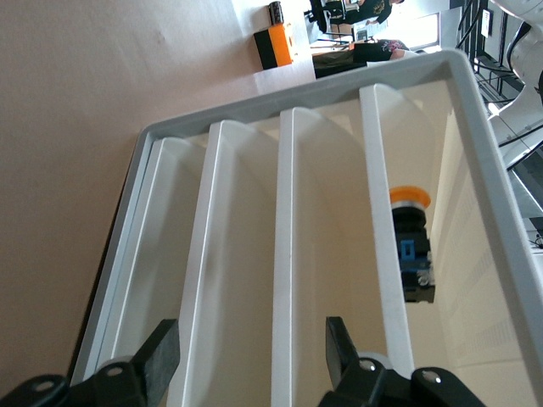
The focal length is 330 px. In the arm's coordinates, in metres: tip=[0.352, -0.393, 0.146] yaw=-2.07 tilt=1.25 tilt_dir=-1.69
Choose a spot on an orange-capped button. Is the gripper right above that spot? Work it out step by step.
Orange-capped button: pixel (410, 197)
Where the gripper would land: (42, 326)
Gap right in the picture ~ 0.089 m
Gap up in the picture ~ 0.085 m
Picture right, in the arm's axes = (cos(yaw), sin(yaw)) = (cos(-2.07), sin(-2.07)) = (-0.479, -0.878)
Picture up, in the arm's axes = (-sin(yaw), cos(yaw)) = (0.878, -0.479)
Move = gap right * picture right + gap up * picture up = 0.089 * (-0.479, -0.878) + 0.085 * (0.878, -0.479) = (0.032, -0.119) m
Target = tip + move = (0.352, -0.393) + (0.032, -0.119) = (0.384, -0.512) m
Distance to move = sqrt(0.032**2 + (-0.119)**2) = 0.123 m
Lined up (within 0.02 m)? 0.123 >= 0.02, so no
